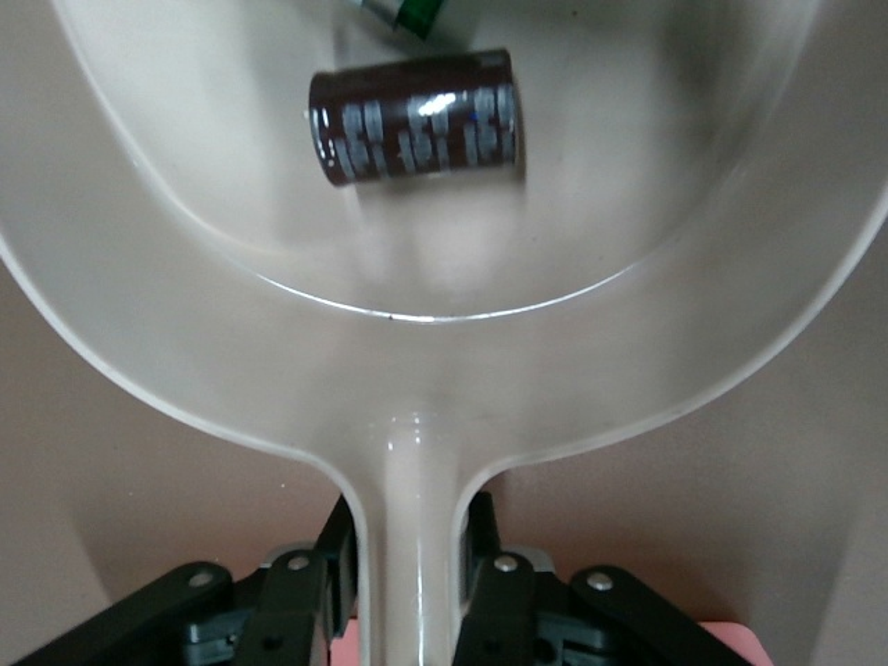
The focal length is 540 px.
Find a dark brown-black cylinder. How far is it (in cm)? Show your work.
Pixel: (418, 117)
Edge pixels: (311, 131), (519, 107)
Size in pixels = √((519 - 311)² + (131 - 107)²) = 209 px
Actual size ≈ 5.4 cm
Distance = focal length · actual size / size in pixels = 540 · 5.4 / 209 = 14.0 cm
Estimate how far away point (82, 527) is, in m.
0.243
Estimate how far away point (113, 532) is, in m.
0.242
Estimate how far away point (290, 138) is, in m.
0.159
